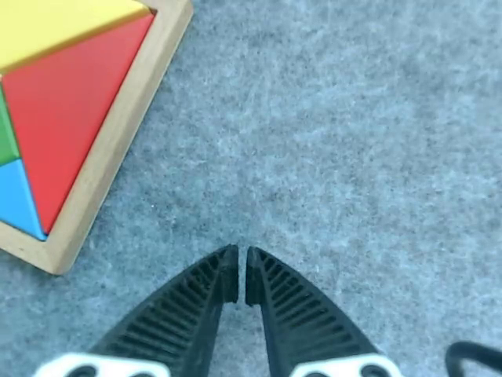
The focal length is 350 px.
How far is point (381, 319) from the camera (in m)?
0.13
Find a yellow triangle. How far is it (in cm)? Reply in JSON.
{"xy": [37, 27], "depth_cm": 14.5}
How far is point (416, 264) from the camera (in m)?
0.13
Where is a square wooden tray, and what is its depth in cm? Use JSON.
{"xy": [55, 254], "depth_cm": 13.3}
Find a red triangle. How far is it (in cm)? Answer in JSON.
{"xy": [60, 96], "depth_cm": 14.0}
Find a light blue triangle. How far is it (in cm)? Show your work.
Location: (18, 211)
Endpoints: (3, 165), (24, 232)
Size in the image = √((24 - 3)² + (232 - 165)²) = 70 px
Actual size ≈ 2.8 cm
Depth = focal length · actual size / size in the image = 350 · 2.8 / 70 = 14.0 cm
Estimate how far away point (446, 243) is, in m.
0.13
